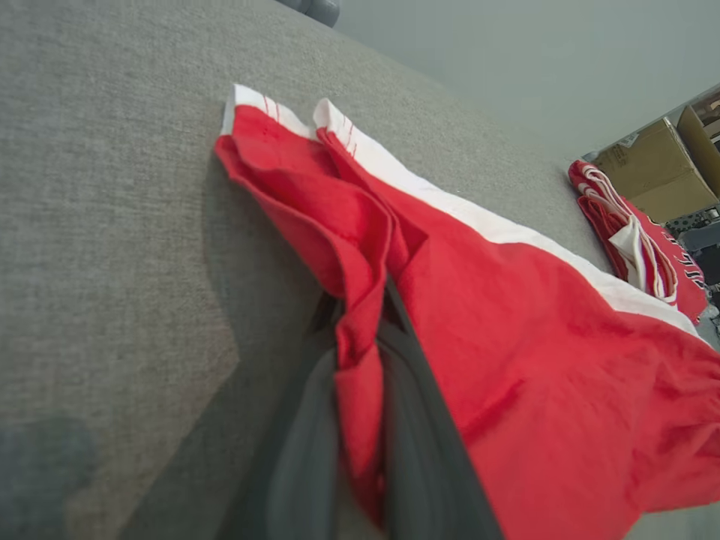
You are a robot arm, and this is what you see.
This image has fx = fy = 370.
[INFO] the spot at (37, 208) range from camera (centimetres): 7.3
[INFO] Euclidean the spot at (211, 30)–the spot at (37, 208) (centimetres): 9.2
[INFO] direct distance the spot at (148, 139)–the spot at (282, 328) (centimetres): 6.3
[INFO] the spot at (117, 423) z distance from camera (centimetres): 7.0
